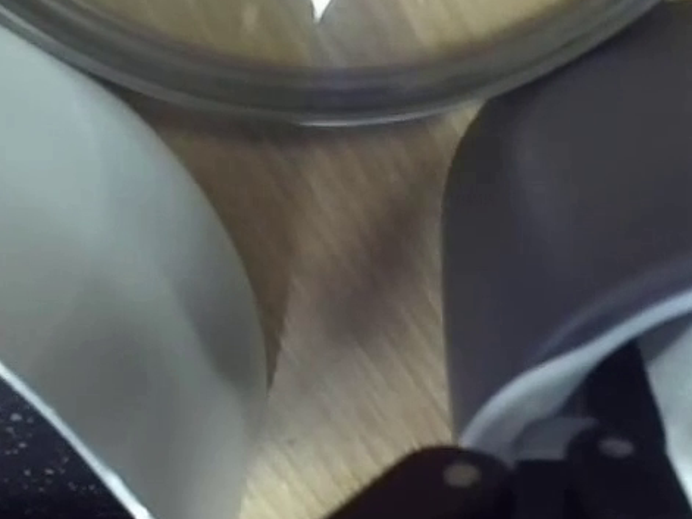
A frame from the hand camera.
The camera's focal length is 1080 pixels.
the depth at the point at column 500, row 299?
157 millimeters
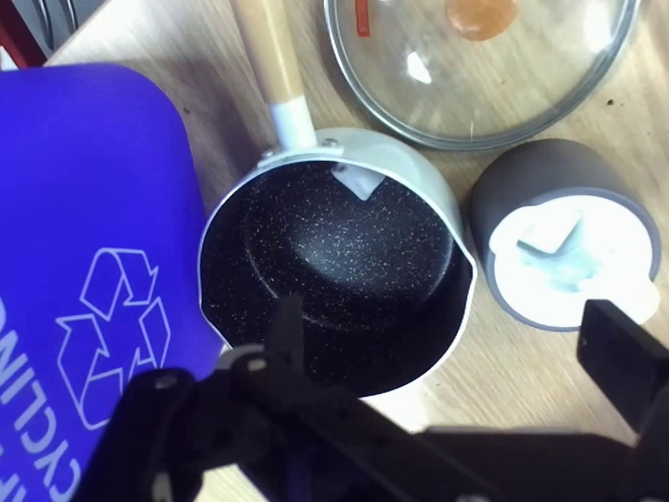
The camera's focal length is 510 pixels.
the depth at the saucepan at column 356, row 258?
381 millimeters
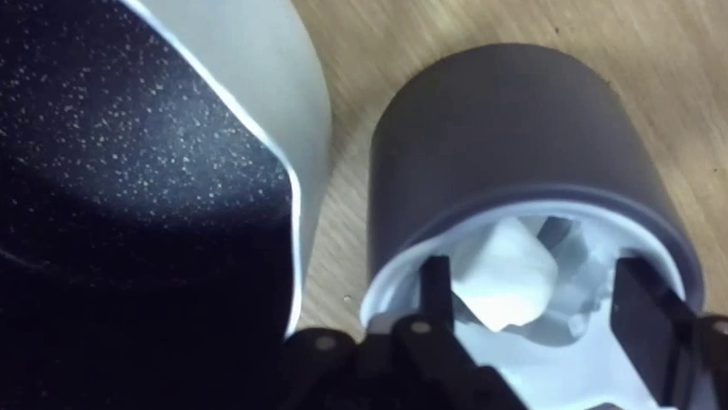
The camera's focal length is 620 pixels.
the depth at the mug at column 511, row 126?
169 millimeters
